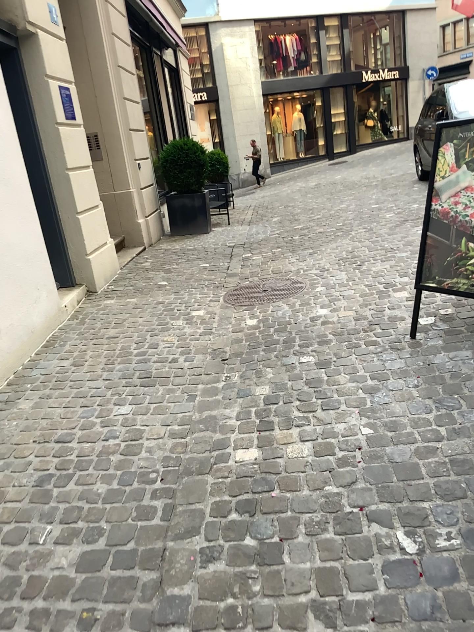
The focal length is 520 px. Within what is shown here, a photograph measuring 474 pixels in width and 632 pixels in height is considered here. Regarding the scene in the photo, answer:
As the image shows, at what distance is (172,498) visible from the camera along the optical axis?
6.72 feet

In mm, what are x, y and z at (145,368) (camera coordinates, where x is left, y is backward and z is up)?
(542, -3154, -353)

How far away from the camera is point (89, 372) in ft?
10.4

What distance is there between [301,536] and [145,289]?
3255 mm

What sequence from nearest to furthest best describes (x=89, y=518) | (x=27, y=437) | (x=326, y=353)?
(x=89, y=518)
(x=27, y=437)
(x=326, y=353)

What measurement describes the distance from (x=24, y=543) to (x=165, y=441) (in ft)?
2.31

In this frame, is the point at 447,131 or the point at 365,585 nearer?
the point at 365,585

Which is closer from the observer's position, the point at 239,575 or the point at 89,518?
the point at 239,575

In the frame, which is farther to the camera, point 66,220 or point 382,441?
point 66,220

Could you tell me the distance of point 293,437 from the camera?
7.44 feet

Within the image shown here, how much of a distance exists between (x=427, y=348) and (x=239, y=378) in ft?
3.31

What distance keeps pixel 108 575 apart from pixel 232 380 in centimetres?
128

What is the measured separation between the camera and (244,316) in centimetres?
377

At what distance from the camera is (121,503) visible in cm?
206

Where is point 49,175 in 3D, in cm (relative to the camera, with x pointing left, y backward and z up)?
(156, -439, 112)

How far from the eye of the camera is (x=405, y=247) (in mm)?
4672

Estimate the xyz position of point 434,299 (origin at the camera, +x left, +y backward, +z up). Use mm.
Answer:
(-1275, -3369, 66)

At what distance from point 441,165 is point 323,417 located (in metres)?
1.45

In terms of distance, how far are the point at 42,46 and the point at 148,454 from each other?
11.8ft

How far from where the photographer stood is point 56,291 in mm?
4367

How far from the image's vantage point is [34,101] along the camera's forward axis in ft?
13.7

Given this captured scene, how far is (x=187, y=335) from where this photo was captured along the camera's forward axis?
3.56 meters

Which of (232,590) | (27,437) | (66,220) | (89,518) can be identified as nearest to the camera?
(232,590)
